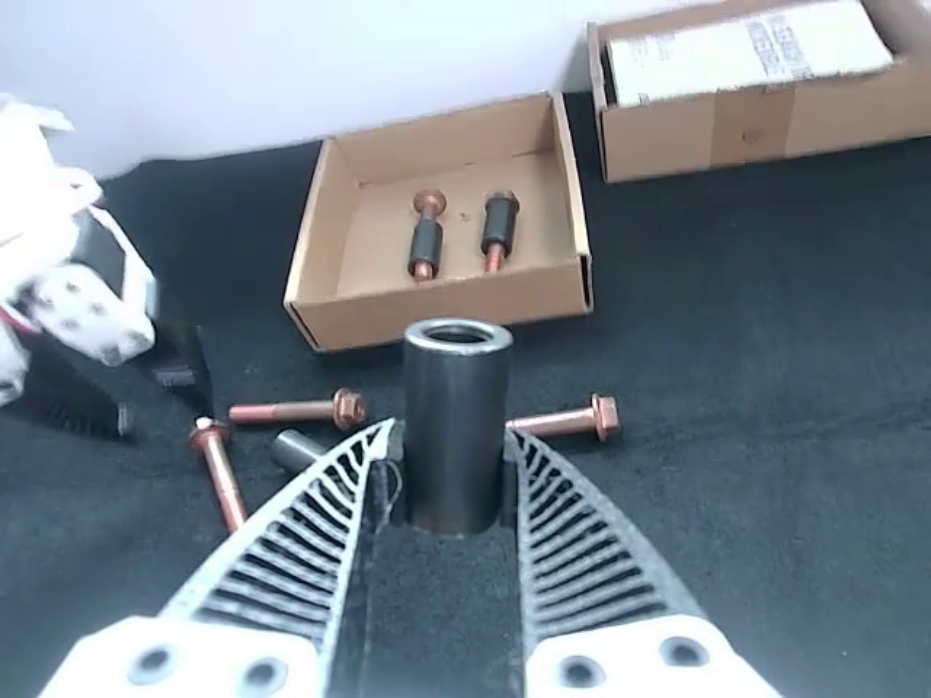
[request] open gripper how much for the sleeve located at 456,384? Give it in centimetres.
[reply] Roughly 1.8 cm
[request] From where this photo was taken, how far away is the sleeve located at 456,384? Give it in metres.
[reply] Roughly 0.117 m
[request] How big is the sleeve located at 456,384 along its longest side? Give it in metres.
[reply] Roughly 0.042 m
